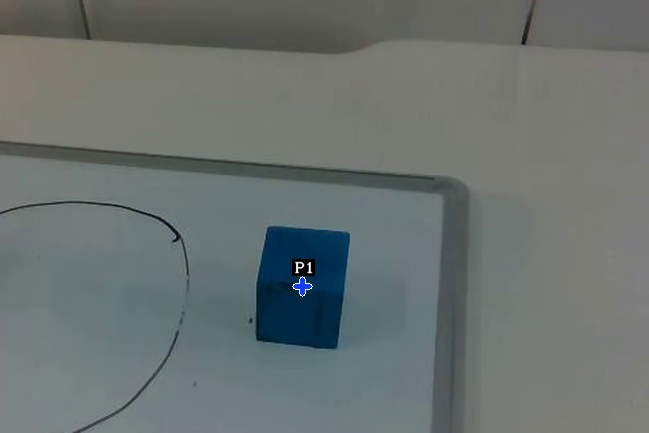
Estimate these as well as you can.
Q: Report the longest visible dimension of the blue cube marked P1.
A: 2.7 inches
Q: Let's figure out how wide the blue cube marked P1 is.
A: 1.9 inches
